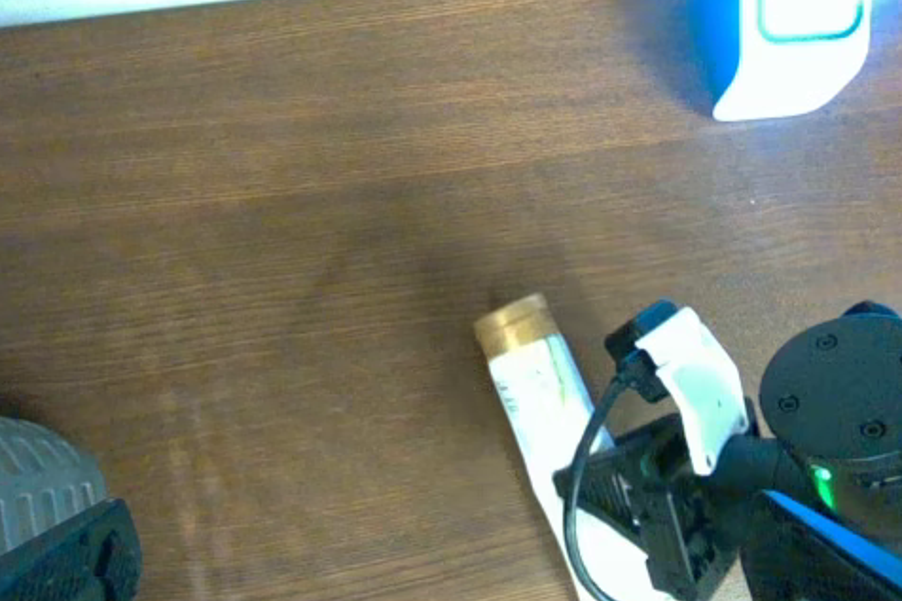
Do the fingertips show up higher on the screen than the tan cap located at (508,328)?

no

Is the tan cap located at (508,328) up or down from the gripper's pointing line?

down

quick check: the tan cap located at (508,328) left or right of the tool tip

right

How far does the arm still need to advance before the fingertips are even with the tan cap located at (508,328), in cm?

26.9 cm

